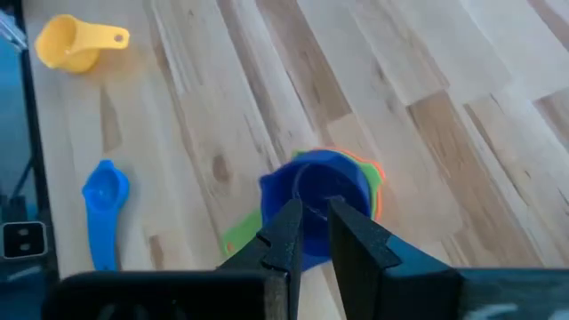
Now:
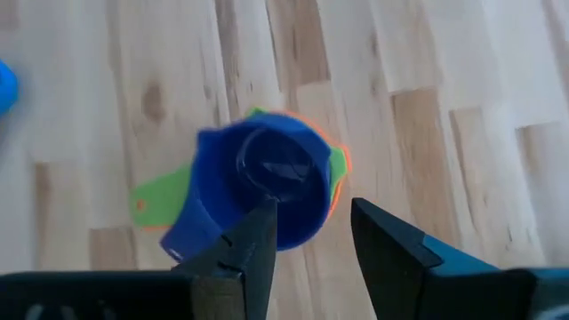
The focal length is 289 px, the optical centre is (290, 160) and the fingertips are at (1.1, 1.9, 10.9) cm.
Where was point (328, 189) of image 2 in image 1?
[368, 199]
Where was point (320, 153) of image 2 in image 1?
[351, 170]
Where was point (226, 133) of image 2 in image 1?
[279, 175]
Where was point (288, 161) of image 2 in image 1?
[331, 185]
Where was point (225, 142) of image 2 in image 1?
[280, 182]
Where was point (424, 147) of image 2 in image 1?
[451, 141]
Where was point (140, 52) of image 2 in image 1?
[203, 134]
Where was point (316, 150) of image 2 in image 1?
[348, 169]
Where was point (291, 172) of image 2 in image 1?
[337, 192]
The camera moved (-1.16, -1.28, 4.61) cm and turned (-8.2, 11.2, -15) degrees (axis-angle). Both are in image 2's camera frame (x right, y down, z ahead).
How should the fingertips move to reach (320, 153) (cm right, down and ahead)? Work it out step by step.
In image 1: (351, 170)
Lens distortion: small
Without the rotation = (351, 170) rotated by (8.2, -11.2, 15) degrees = (295, 137)
Parallax in x = 295 - 320 = -25 px
Pixels from centre = 295 - 290 = 5 px
Depth = (focal length × move right - pixels from centre × move ahead) / parallax = (289 × (-1.16) - 5 × 4.61) / (-25) = (-335.24 - 23.05) / (-25) = -358.29 / (-25) = 14.3 cm
Right of the camera = (x - centre x) × depth / focal length = (320 - 290) × 14.3 / 289 = 1.5 cm
Down from the camera = (y - centre y) × depth / focal length = (153 - 160) × 14.3 / 289 = -0.3 cm
From the fingertips = (right, down, depth) - fingertips = (1.5, -0.3, 14.3) - (1.1, 1.9, 10.9) = (0.4, -2.2, 3.4) cm
Would closing now pinch that exact spot? no
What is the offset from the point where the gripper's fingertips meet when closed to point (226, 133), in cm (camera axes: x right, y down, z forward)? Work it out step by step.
In image 1: (279, 175)
Lens distortion: small, but the point shifts too little to triangulate reliably
Depth ≈ 15.7 cm
Right of the camera = (x - centre x) × depth / focal length = (226 - 290) × 15.7 / 289 = -3.5 cm
Down from the camera = (y - centre y) × depth / focal length = (133 - 160) × 15.7 / 289 = -1.5 cm
From the fingertips = (right, down, depth) - fingertips = (-3.5, -1.5, 15.7) - (1.1, 1.9, 10.9) = (-4.6, -3.4, 4.8) cm
Would closing now pinch that exact spot? no
